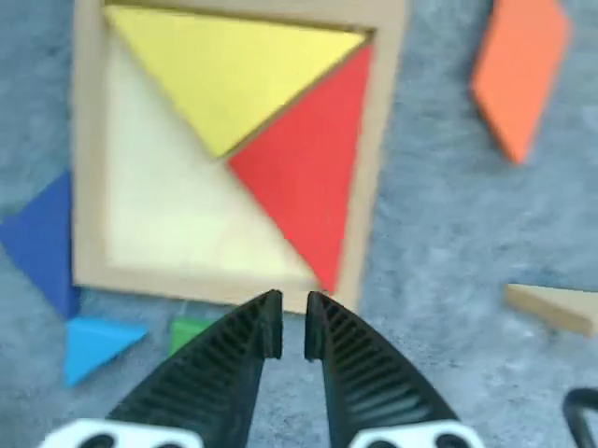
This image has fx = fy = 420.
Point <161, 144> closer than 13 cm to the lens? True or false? False.
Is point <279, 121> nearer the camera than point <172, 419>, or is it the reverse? point <172, 419>
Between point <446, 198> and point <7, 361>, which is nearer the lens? point <446, 198>
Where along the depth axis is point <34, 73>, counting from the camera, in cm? 17.1
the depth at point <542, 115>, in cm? 15.9
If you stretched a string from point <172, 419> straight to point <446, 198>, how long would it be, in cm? 12.9
